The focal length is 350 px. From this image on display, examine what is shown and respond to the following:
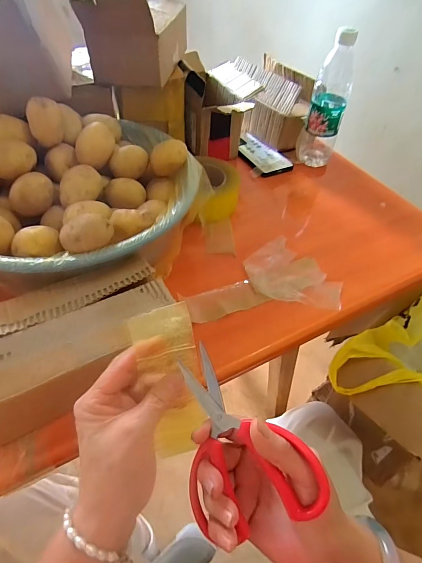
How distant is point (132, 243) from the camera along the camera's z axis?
1.219 ft

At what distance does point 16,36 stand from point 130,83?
0.512ft

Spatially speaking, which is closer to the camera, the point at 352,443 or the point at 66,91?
the point at 66,91

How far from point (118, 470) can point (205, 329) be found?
0.690 ft

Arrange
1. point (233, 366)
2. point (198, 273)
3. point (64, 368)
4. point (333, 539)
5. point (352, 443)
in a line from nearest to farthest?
1. point (333, 539)
2. point (64, 368)
3. point (233, 366)
4. point (198, 273)
5. point (352, 443)

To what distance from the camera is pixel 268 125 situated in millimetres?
699

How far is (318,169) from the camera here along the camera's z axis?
712 millimetres

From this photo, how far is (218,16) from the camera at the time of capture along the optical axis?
5.049 feet

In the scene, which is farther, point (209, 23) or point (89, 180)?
point (209, 23)

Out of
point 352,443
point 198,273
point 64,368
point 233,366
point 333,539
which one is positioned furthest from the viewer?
point 352,443

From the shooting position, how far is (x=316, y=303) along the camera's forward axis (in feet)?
1.55

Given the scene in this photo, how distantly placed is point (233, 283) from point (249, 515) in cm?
27.8

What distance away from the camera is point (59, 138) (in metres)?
0.46

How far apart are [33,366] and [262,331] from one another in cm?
25.3

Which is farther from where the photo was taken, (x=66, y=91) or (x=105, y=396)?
(x=66, y=91)

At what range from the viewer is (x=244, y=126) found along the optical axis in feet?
2.47

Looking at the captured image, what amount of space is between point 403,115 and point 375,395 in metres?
0.95

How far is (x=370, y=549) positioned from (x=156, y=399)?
0.19 metres

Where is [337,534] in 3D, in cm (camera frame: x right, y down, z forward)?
(8.9, 17.8, 24.4)

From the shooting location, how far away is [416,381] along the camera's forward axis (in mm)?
473

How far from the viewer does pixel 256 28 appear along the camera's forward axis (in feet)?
4.66

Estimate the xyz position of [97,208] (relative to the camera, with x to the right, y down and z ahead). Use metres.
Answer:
(-0.131, -0.084, 0.400)

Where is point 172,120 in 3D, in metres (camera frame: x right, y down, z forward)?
(-0.068, -0.284, 0.612)
